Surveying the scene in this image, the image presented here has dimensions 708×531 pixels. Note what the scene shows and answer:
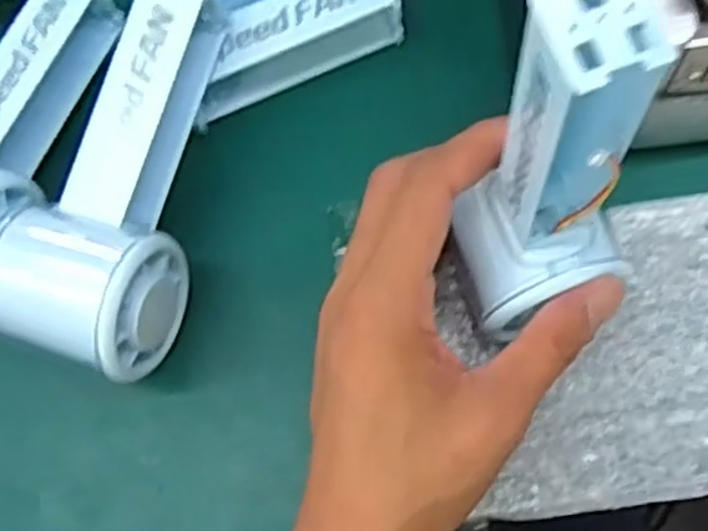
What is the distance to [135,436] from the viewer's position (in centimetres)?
31.5

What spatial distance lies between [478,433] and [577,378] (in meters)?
0.08

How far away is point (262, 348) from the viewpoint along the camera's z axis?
32.3 centimetres

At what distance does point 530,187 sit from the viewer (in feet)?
0.88

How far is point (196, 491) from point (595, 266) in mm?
181

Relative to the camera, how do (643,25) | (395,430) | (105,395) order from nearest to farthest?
(643,25) < (395,430) < (105,395)

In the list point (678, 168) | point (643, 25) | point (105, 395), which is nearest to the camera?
point (643, 25)

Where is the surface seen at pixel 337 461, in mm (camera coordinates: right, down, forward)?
(-5, 67, 250)

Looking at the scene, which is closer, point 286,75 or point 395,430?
point 395,430

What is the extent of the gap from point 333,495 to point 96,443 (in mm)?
118

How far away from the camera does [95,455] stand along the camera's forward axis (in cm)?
31.3

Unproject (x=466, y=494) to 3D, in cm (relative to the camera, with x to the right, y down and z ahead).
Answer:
(3.8, 7.6, 24.3)

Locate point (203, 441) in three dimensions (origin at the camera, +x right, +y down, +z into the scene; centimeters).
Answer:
(-6.2, 7.5, 31.5)

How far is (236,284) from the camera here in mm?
328

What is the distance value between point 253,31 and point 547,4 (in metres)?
0.18

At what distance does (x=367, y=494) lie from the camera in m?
0.24

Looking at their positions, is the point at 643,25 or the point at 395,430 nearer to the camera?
the point at 643,25

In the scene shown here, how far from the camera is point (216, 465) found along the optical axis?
312mm

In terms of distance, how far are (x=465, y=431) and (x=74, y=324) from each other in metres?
0.14

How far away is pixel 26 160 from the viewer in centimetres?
34.1

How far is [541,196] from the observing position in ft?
0.88

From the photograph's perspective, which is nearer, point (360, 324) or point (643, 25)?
point (643, 25)

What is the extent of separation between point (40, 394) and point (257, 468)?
9.5 cm
